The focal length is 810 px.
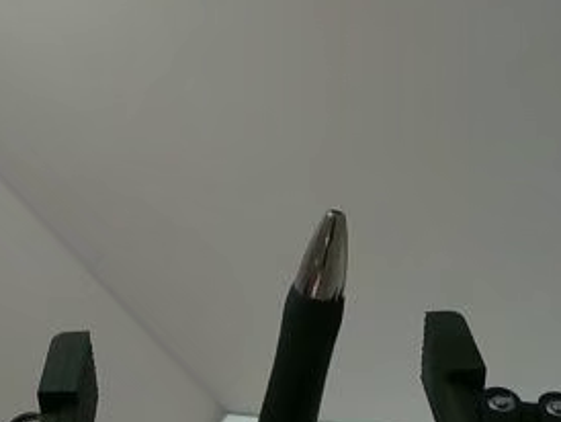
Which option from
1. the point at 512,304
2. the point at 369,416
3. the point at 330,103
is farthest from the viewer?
the point at 369,416

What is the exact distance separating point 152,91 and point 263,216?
11.9 cm

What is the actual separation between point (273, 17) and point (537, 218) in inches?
6.56

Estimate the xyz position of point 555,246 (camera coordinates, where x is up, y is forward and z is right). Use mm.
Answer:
(-17, 419, 138)

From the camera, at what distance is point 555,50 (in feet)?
1.060

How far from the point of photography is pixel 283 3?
398 mm

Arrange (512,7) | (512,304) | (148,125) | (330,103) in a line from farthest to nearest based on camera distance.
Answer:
1. (148,125)
2. (512,304)
3. (330,103)
4. (512,7)

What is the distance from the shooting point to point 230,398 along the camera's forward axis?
95.1 centimetres

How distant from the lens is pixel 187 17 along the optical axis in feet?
1.498

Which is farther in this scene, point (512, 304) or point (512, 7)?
point (512, 304)

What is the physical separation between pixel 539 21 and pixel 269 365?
53.3 centimetres

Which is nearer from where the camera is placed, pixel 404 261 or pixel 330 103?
pixel 330 103

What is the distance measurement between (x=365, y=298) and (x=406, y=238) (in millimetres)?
98

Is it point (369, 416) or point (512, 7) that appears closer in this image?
point (512, 7)

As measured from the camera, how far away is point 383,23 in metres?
0.368

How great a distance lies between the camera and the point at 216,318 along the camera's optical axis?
0.787 metres

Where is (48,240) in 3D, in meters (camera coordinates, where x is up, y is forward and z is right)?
(-0.031, 0.872, -0.251)

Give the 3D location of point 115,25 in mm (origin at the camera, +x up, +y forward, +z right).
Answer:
(120, 509, -107)

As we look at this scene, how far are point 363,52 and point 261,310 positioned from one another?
0.357 m

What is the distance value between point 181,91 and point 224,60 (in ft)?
0.210

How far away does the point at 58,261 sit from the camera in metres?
0.871

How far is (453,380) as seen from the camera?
0.162 metres

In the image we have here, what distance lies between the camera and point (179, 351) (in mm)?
934
